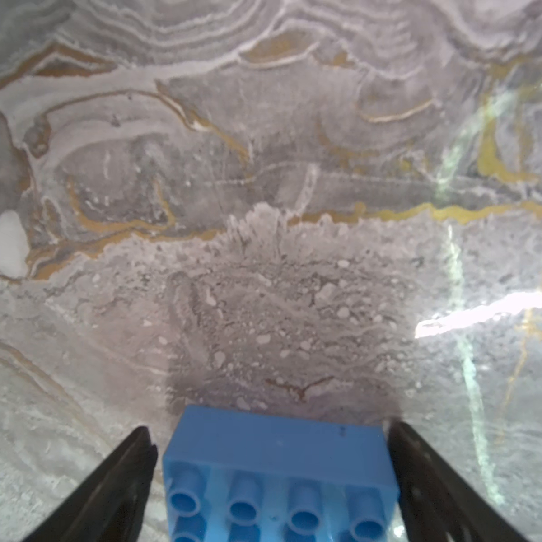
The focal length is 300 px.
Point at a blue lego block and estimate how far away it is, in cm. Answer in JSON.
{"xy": [265, 478], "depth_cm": 7.9}
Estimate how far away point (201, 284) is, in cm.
8.7
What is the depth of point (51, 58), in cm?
7.2
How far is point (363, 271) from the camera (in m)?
0.081
